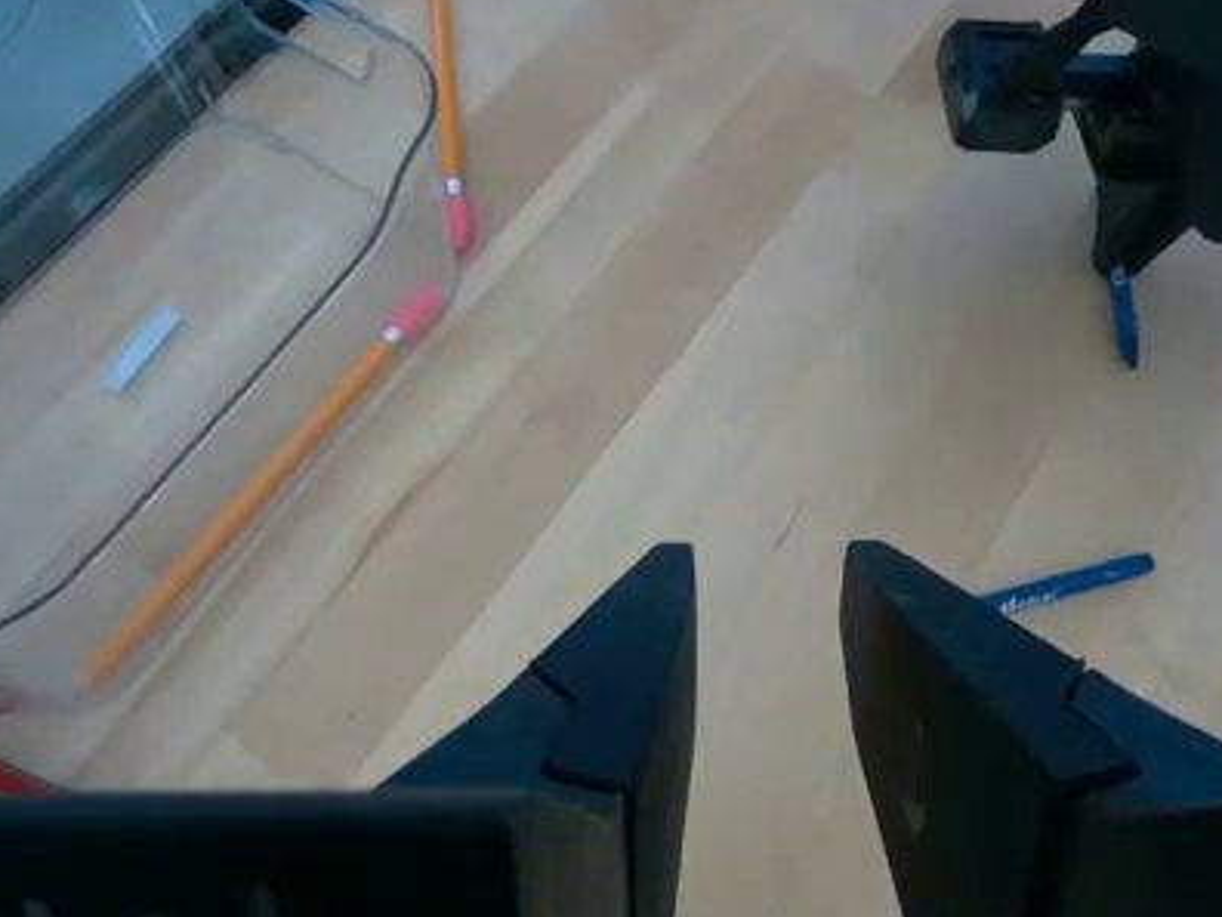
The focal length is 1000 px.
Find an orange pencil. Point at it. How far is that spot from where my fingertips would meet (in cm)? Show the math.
Where the fingertips would meet: at (765, 601), depth: about 11.0 cm
Orange pencil: at (411, 319), depth: about 40.7 cm
Forward = object depth - fingertip depth = 40.7 - 11.0 = 29.7 cm
Right of the fingertips: about -11.6 cm
Down from the fingertips: about -6.3 cm
Distance = sqrt(forward^2 + right^2 + down^2) = sqrt(29.7^2 + (-11.6)^2 + (-6.3)^2) = 32.5 cm
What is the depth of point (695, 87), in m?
0.455
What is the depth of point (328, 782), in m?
0.343
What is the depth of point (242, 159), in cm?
43.4
